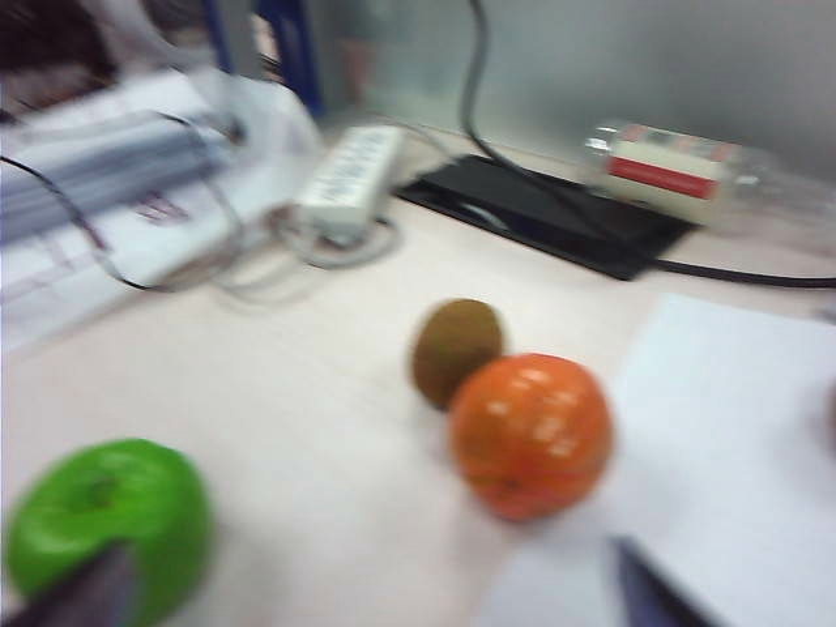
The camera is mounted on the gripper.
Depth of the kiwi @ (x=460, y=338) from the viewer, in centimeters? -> In camera coordinates, the kiwi @ (x=460, y=338) has a depth of 33.4 cm.
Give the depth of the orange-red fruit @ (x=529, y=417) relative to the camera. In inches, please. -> The camera is separated from the orange-red fruit @ (x=529, y=417) by 9.8 in.
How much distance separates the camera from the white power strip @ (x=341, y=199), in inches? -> From the lens, the white power strip @ (x=341, y=199) is about 19.6 in away.
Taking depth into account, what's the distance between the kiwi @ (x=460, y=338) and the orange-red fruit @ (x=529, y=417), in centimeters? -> Between the kiwi @ (x=460, y=338) and the orange-red fruit @ (x=529, y=417), the distance is 9.3 cm.
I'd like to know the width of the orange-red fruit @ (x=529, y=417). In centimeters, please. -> The true width of the orange-red fruit @ (x=529, y=417) is 7.0 cm.
